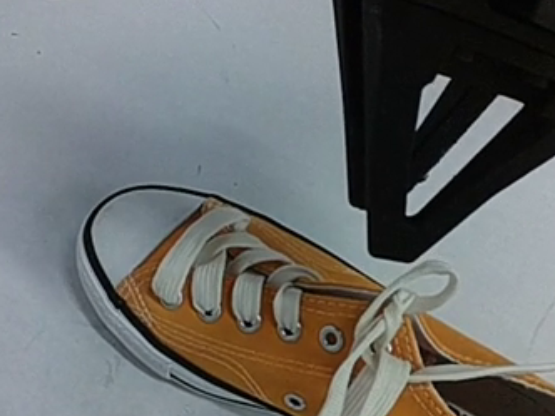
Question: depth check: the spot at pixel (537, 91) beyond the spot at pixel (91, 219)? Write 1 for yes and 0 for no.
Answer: 0

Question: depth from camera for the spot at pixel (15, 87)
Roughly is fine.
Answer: 38 cm

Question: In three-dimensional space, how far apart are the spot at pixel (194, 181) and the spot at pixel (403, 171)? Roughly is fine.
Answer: 20 cm

